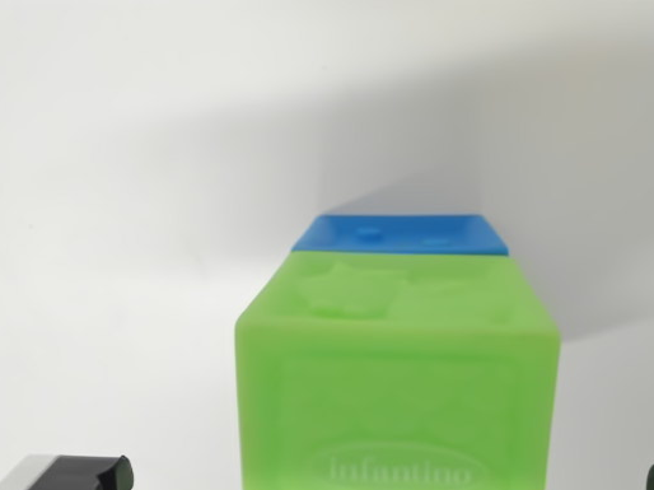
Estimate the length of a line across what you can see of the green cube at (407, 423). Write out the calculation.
Real span ≈ 5.3 cm
Edges: (240, 419), (549, 428)
Span in the image = √((549 − 240)² + (428 − 419)²) = 309 px
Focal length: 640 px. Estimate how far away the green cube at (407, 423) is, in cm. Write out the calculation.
Distance = focal length × real span / span in the image = 640 × 5.3 / 309 = 11.0 cm
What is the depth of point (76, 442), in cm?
23.1
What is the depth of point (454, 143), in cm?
19.9
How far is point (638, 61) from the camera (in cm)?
19.1
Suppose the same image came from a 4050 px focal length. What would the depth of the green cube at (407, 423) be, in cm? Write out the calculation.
Distance = focal length × real span / span in the image = 4050 × 5.3 / 309 = 69.5 cm
